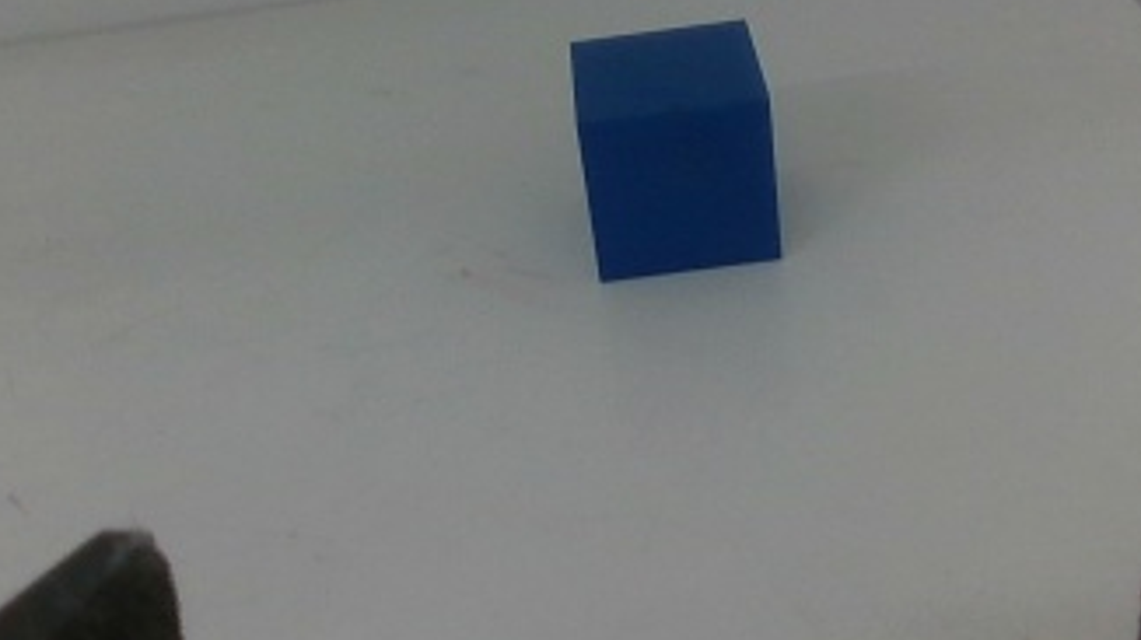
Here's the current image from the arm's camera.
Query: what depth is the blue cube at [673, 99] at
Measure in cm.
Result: It's 41.3 cm away.
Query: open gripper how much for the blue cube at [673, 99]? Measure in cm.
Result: 5.0 cm or so.
